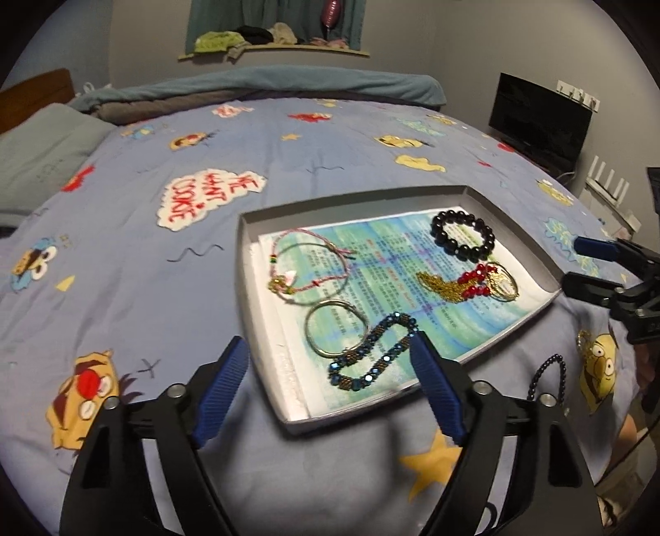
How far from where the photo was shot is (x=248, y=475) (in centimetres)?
10.2

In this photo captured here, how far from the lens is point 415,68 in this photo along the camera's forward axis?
178.6 centimetres

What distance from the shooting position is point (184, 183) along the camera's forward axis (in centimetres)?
31.6

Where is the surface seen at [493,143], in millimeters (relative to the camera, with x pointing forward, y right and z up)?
(697, 599, 470)

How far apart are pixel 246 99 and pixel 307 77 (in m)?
0.282

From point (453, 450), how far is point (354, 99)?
1.201m

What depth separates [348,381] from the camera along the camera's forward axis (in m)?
0.148

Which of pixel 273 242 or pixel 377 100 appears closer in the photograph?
pixel 273 242

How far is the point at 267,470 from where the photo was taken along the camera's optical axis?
107mm

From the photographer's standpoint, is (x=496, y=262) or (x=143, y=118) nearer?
(x=496, y=262)

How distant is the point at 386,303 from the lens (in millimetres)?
197

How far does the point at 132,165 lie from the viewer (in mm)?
376

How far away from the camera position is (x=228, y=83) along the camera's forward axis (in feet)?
2.469

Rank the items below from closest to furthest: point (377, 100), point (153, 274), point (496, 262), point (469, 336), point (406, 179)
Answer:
point (469, 336)
point (153, 274)
point (496, 262)
point (406, 179)
point (377, 100)

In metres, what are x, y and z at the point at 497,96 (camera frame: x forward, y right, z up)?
(1.119, 1.132, 1.186)

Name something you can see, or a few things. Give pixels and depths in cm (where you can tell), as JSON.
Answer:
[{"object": "shallow grey tray", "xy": [243, 264], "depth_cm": 19.5}, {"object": "silver ring bangle", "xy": [336, 328]}, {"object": "folded blanket", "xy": [268, 87], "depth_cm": 82.4}, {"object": "dark monitor", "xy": [540, 120]}, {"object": "blue cartoon sheet", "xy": [124, 248], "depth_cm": 21.7}, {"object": "blue beaded bracelet", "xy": [371, 353]}]

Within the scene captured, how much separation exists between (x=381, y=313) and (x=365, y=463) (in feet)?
0.363

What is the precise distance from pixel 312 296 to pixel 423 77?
4.407ft
